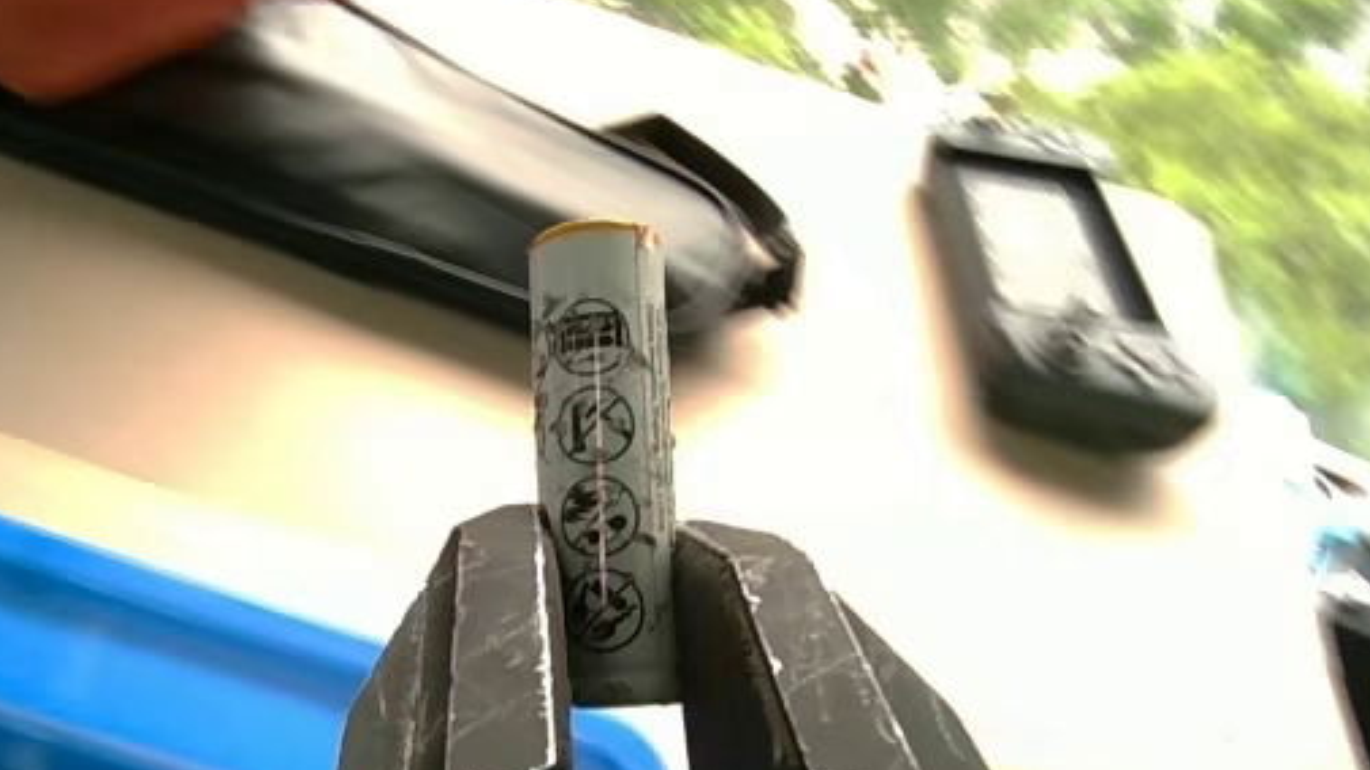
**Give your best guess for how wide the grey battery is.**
1.2 centimetres

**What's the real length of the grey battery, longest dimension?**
4.7 centimetres

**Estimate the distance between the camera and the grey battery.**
10.0 centimetres

